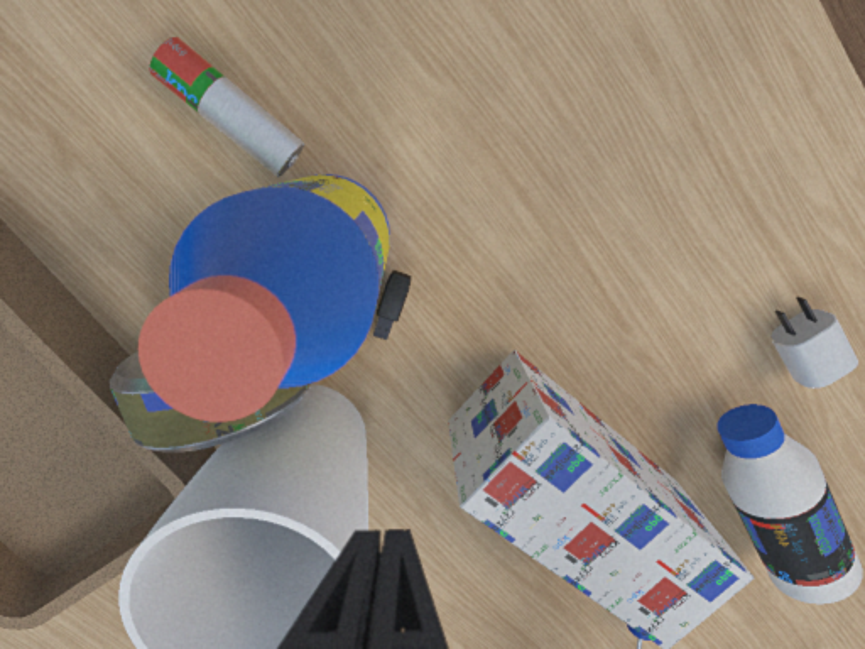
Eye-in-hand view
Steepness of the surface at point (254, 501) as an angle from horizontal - 89 degrees
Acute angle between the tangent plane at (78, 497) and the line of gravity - 90 degrees
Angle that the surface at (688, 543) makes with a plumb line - 89 degrees
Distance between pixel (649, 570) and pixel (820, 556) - 12 centimeters
